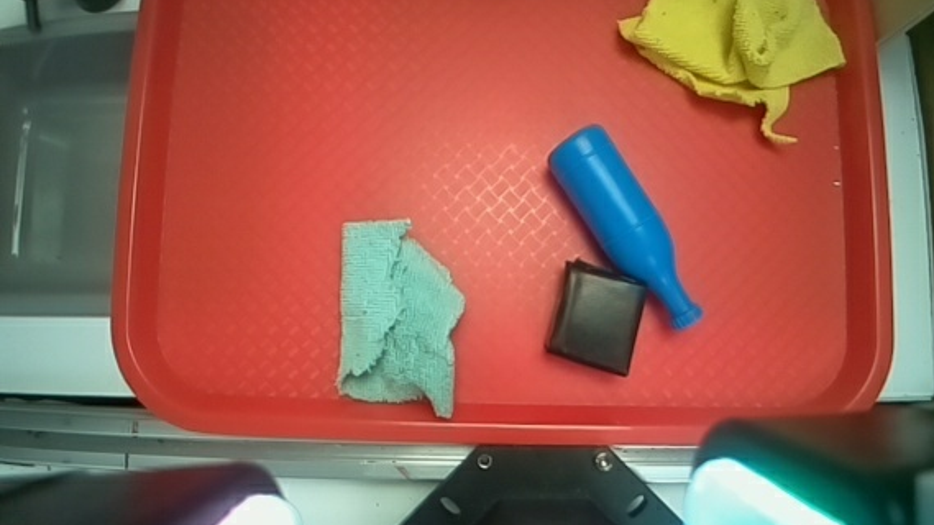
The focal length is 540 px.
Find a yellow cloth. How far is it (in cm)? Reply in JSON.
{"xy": [734, 27], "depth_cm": 28.0}
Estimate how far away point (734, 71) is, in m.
0.289
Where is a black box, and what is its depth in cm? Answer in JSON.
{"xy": [595, 319], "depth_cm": 26.8}
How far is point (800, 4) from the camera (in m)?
0.295
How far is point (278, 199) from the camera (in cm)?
29.0
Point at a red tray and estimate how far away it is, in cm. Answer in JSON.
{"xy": [330, 71], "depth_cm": 29.5}
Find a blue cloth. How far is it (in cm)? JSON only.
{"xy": [396, 315], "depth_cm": 26.7}
